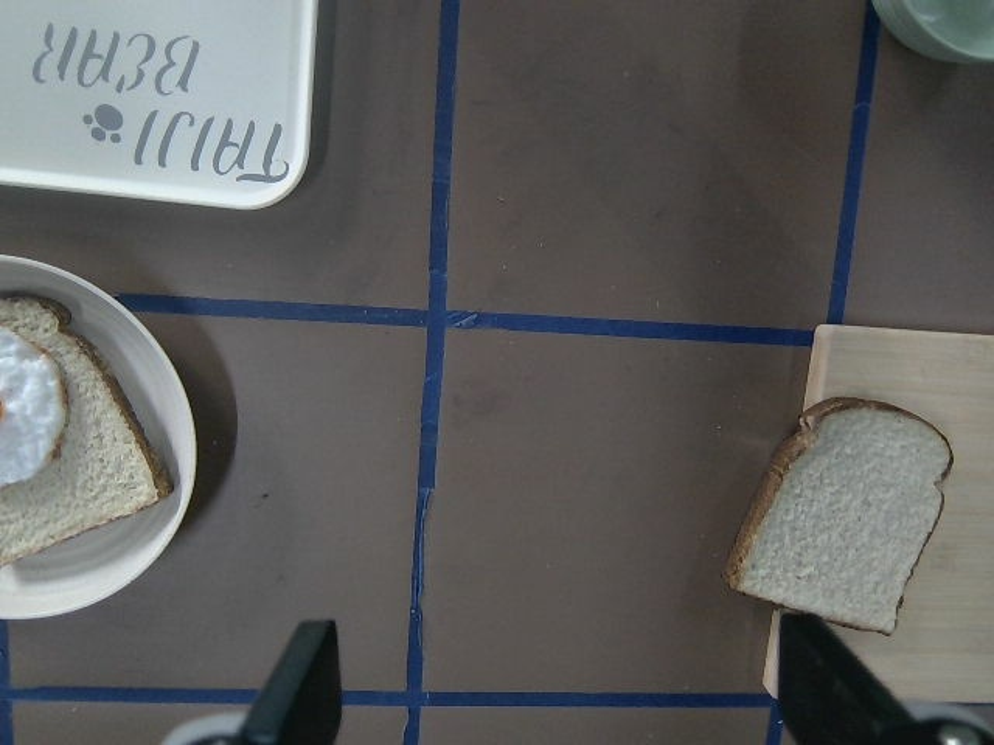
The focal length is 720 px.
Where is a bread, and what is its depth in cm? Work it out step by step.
Position in the image: (847, 505)
Endpoints: (762, 477), (924, 541)
Size in pixels = √((924 − 762)² + (541 − 477)²) = 174 px
Real size ≈ 10.7 cm
Distance from the camera = focal length × real size / size in pixels = 720 × 10.7 / 174 = 44.3 cm
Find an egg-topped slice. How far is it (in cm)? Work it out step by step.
Position in the image: (33, 391)
Endpoints: (33, 345), (33, 475)
Size in pixels = 475 − 345 = 130 px
Real size ≈ 7.0 cm
Distance from the camera = focal length × real size / size in pixels = 720 × 7.0 / 130 = 38.8 cm
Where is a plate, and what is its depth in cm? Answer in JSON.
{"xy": [78, 573], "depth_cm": 40.9}
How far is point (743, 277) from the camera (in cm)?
42.2
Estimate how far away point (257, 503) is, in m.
0.420
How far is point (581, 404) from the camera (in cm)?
42.6
